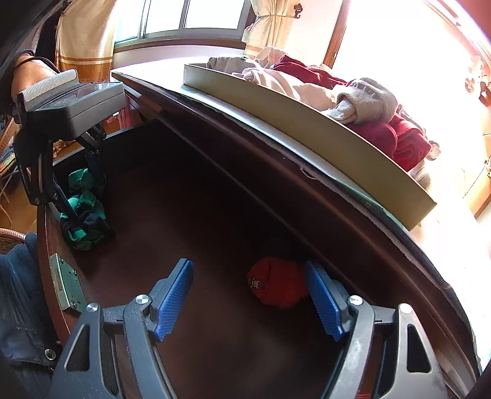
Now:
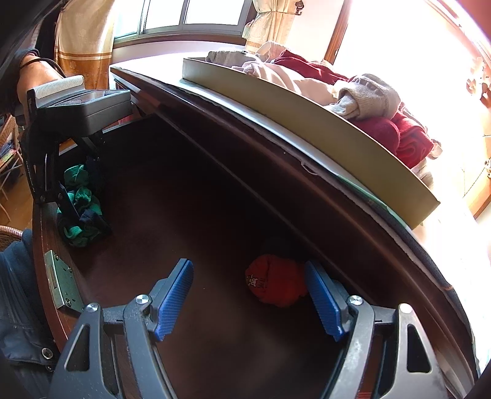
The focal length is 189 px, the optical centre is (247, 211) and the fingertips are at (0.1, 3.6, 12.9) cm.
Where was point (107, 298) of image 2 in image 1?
[111, 300]
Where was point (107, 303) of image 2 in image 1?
[109, 304]
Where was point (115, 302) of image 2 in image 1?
[116, 302]
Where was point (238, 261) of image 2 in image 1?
[237, 259]
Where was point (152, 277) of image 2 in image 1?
[154, 278]
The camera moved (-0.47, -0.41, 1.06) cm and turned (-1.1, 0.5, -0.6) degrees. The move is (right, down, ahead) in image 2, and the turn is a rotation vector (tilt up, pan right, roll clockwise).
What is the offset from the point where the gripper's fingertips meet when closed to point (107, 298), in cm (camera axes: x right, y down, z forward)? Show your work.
In image 1: (111, 300)
Lens distortion: too large to triangulate
Depth by eye ~ 15.0 cm
Right of the camera ~ -15.5 cm
Down from the camera ~ 9.7 cm
From the fingertips = (right, down, depth) - fingertips = (-15.5, 9.7, 15.0) - (0.1, 3.6, 12.9) = (-15.6, 6.1, 2.1) cm
Between the fingers? no
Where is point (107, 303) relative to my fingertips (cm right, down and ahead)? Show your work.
In image 1: (109, 304)
Lens distortion: too large to triangulate
Depth by eye ~ 14.7 cm
Right of the camera ~ -15.4 cm
Down from the camera ~ 10.1 cm
From the fingertips = (right, down, depth) - fingertips = (-15.4, 10.1, 14.7) - (0.1, 3.6, 12.9) = (-15.5, 6.5, 1.8) cm
Between the fingers? no
